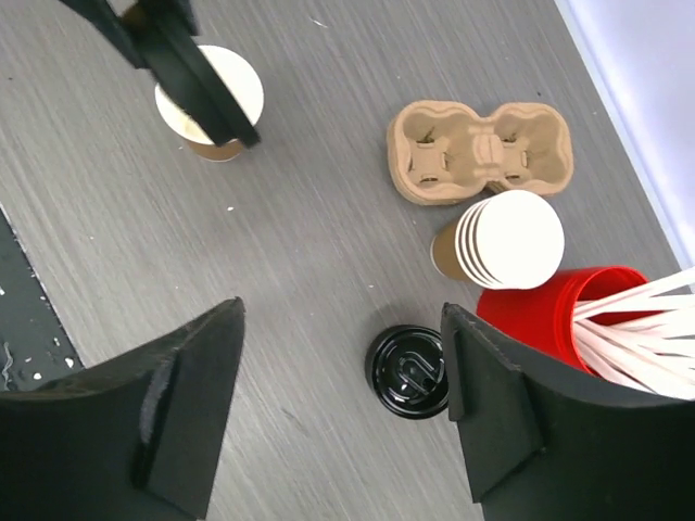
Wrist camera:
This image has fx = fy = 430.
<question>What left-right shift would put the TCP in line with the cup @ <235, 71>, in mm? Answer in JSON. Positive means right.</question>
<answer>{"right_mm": -98}</answer>
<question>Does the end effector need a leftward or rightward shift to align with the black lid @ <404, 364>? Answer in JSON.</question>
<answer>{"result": "right"}</answer>
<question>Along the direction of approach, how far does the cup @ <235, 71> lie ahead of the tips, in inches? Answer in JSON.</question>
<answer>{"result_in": 11.0}</answer>
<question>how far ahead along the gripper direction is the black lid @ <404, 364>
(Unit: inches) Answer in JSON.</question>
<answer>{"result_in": 4.2}</answer>
